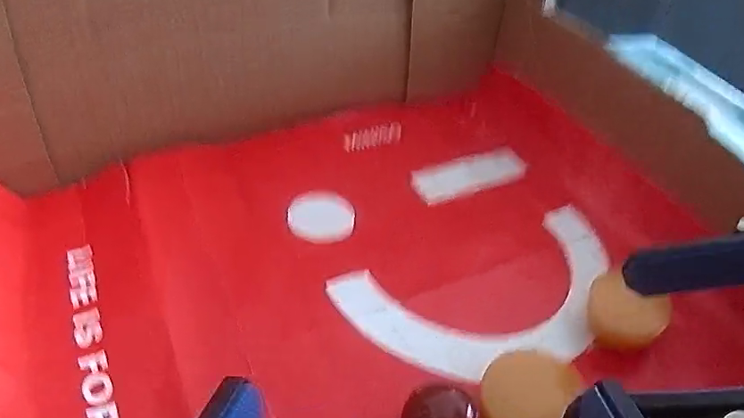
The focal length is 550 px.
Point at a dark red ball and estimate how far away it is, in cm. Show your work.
Location: (440, 409)
Endpoints: (402, 415), (478, 410)
Size in pixels = sqrt((478 - 402)^2 + (415 - 410)^2) = 76 px
Real size ≈ 2.5 cm
Distance from the camera = focal length * real size / size in pixels = 550 * 2.5 / 76 = 18.1 cm
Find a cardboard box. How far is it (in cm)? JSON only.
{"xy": [48, 63], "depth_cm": 21.0}
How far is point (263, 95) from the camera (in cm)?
28.8
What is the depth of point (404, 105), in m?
0.337
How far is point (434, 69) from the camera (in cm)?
32.9
